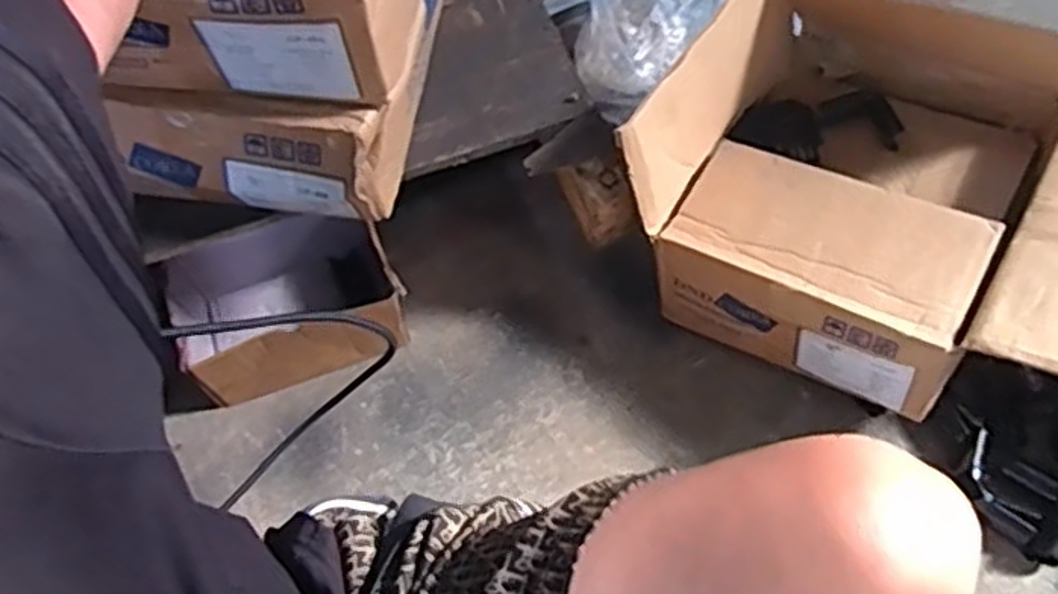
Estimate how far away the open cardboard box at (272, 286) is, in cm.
87.0
